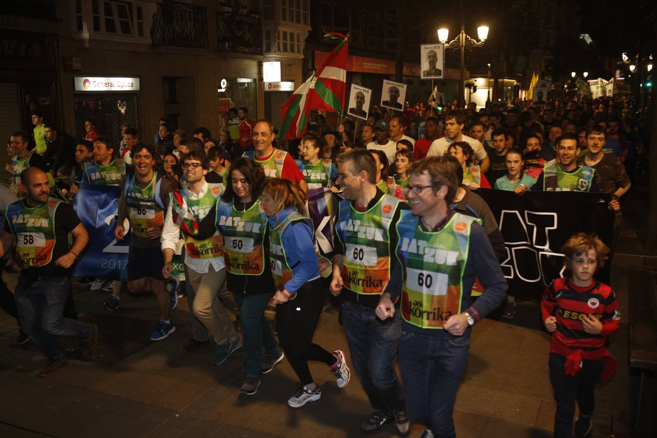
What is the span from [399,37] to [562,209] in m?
22.1

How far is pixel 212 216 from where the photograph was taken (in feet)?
18.7

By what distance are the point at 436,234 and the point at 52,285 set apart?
3.83 meters

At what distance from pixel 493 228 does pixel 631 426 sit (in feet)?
6.08

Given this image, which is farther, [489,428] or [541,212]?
[541,212]

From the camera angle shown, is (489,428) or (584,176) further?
(584,176)

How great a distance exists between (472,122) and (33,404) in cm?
1207

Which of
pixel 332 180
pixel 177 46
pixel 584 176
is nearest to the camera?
pixel 584 176

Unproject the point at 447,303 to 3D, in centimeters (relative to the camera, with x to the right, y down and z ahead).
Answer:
(70, 50, 373)

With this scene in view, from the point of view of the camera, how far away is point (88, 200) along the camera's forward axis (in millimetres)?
7879

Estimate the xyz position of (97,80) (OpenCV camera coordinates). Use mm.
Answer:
(-7028, -4205, 19281)

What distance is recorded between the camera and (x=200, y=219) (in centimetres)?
575

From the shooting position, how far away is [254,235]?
5309mm

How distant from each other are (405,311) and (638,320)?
6.99ft

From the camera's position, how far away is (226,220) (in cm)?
541

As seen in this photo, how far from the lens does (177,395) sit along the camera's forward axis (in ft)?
18.1

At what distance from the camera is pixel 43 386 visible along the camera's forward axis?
578 cm

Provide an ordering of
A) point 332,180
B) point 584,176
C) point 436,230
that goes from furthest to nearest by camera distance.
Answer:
point 332,180, point 584,176, point 436,230

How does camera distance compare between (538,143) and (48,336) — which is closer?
(48,336)

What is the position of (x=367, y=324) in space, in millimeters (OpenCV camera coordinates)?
(274, 750, 4500)

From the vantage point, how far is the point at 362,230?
14.7 ft

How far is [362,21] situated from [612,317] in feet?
112

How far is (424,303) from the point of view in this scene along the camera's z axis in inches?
148
